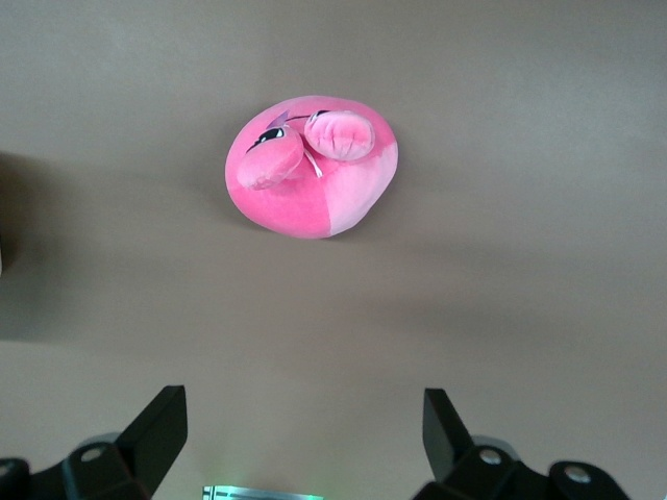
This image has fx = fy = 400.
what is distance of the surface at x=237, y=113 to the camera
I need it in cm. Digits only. 48.1
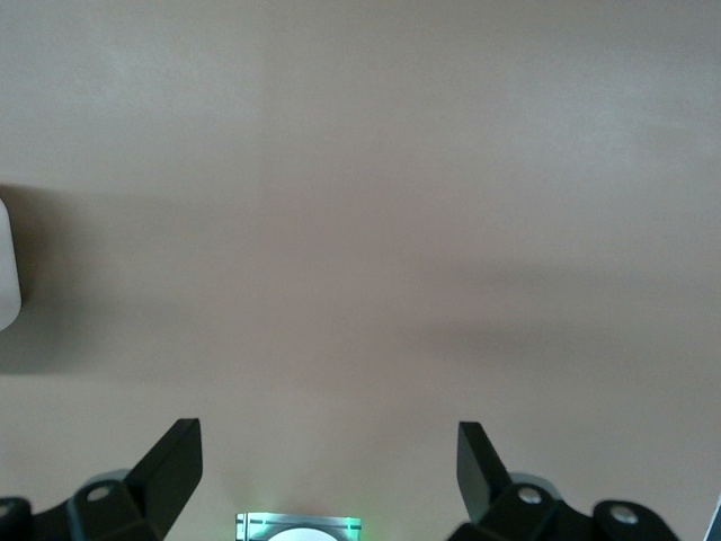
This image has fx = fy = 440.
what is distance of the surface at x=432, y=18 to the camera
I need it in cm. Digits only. 49.6
